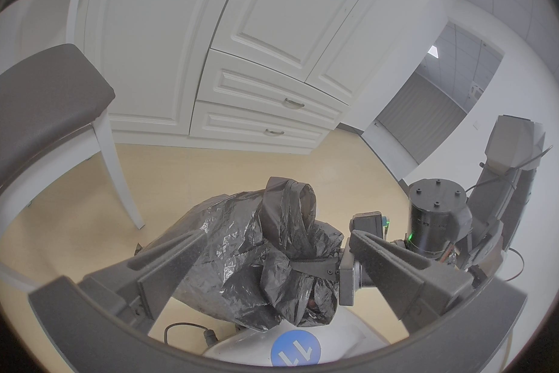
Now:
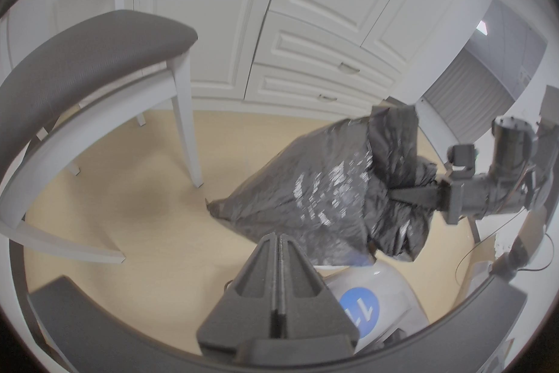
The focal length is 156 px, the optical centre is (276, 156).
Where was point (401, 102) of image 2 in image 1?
[354, 127]
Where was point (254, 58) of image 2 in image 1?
[197, 95]
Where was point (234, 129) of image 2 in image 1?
[179, 165]
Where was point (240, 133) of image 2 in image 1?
[184, 171]
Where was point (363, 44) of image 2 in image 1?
[307, 80]
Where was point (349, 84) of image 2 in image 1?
[295, 118]
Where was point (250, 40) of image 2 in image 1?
[193, 78]
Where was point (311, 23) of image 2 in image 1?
[253, 61]
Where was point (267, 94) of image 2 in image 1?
[213, 130]
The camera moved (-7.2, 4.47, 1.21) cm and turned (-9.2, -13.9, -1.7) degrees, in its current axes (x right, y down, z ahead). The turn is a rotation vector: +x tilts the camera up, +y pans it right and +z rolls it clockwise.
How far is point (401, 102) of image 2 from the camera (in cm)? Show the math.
In image 1: (354, 127)
Lens distortion: too large to triangulate
Estimated depth: about 172.1 cm
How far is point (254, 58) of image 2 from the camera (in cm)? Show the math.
In image 1: (197, 95)
Lens distortion: too large to triangulate
Estimated depth: about 49.1 cm
